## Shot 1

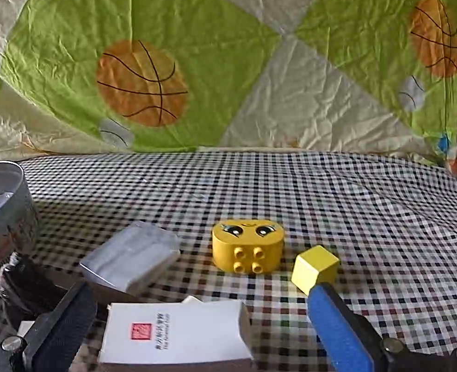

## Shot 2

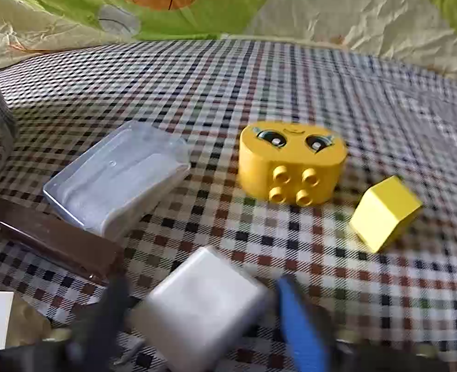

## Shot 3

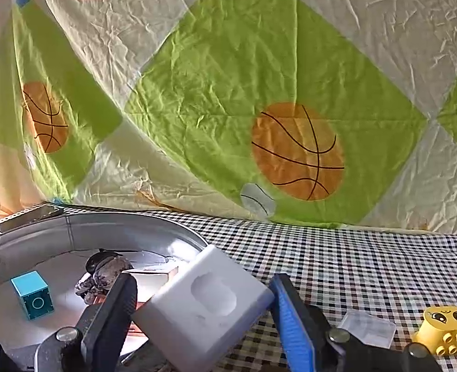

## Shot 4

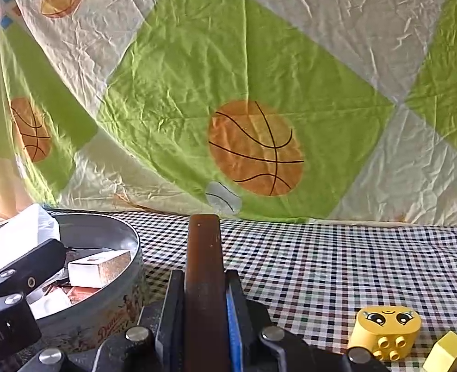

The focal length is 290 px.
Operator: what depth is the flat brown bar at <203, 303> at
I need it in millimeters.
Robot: 97 mm from the camera.
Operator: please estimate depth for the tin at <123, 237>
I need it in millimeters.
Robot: It's 338 mm away.
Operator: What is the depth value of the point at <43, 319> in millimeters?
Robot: It's 146 mm away.
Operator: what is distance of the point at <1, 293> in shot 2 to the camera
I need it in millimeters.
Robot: I'd say 85 mm.
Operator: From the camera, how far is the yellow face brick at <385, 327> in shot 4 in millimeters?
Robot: Roughly 183 mm from the viewpoint.
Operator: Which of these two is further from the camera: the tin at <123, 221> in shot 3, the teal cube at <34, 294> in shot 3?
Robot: That would be the tin.
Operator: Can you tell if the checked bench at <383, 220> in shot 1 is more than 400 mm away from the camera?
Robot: Nope.
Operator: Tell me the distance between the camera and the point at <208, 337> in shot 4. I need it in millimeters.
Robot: Approximately 86 mm.
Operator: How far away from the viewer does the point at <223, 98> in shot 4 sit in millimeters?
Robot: I'd estimate 438 mm.
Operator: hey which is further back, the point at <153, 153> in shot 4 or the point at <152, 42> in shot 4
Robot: The more distant is the point at <153, 153> in shot 4.
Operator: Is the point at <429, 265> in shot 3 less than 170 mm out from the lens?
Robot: Nope.
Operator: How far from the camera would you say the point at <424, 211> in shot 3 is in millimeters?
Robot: Estimated at 429 mm.
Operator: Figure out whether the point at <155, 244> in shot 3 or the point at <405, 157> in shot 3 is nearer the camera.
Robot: Pretty sure it's the point at <155, 244> in shot 3.
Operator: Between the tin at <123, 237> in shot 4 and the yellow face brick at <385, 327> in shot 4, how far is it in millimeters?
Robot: The distance is about 308 mm.
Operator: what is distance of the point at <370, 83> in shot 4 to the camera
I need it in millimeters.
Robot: Roughly 383 mm.
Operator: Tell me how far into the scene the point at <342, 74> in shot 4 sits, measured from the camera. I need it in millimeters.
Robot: About 389 mm.
